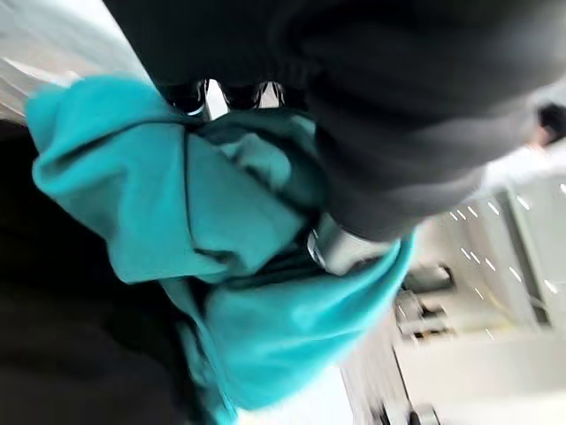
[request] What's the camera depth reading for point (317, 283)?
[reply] 9.5 centimetres
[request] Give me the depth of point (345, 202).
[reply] 7.8 centimetres
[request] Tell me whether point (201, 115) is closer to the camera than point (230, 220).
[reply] nope
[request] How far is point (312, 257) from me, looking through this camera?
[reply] 9.6 centimetres
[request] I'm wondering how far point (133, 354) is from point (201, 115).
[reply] 13.3 centimetres
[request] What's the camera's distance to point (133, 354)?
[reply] 15.5 centimetres
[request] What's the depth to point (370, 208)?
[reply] 7.6 centimetres
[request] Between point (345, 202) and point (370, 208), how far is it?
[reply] 0.7 centimetres
